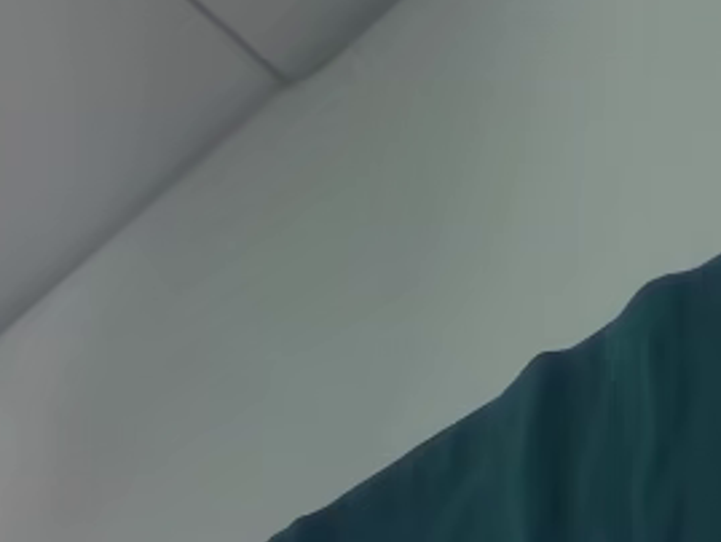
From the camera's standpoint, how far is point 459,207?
2.415 feet

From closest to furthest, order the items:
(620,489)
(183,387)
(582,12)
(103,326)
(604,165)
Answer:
(620,489) → (604,165) → (582,12) → (183,387) → (103,326)

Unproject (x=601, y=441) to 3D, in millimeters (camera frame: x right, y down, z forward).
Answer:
(77, 55, 517)

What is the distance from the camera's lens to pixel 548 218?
2.156ft

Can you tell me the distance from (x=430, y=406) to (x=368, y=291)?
135 mm

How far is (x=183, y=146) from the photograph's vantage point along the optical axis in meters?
1.124

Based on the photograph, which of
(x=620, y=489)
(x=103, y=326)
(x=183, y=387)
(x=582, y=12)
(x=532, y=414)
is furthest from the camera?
(x=103, y=326)

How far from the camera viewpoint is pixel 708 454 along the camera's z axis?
0.466 metres

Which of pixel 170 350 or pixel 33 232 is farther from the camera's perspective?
pixel 33 232

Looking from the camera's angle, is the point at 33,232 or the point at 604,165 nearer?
the point at 604,165

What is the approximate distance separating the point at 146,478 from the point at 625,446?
1.272ft

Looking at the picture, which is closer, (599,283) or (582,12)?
(599,283)

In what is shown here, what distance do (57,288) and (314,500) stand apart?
60.5cm

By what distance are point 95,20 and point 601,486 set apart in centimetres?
66.0

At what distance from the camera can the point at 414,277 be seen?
0.727 meters

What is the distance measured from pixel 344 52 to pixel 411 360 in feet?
1.311

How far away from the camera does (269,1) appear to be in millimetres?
1035

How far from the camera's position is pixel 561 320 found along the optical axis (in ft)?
1.947

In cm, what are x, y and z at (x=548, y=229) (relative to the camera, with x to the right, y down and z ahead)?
(7.5, -1.7, 65.2)

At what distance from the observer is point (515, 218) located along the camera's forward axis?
2.233 ft

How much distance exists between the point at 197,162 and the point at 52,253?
0.150 meters

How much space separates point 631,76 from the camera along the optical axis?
0.679 meters

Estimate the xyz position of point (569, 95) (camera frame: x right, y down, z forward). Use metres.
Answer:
(0.092, -0.078, 0.718)
